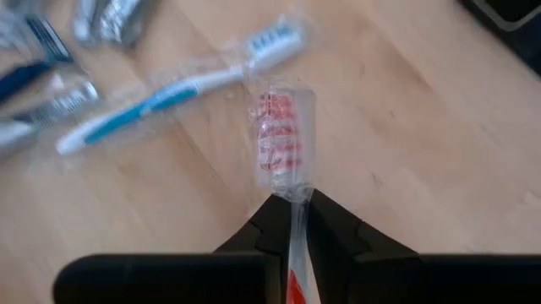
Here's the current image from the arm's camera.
How much distance separates the camera from pixel (394, 236), in meters? Return JSON. Answer: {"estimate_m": 0.139}
How much distance separates the camera from pixel (316, 222), in meters? Return JSON. Answer: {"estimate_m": 0.082}
How much distance separates the camera from pixel (129, 154), in meters? Return JSON. Answer: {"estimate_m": 0.156}
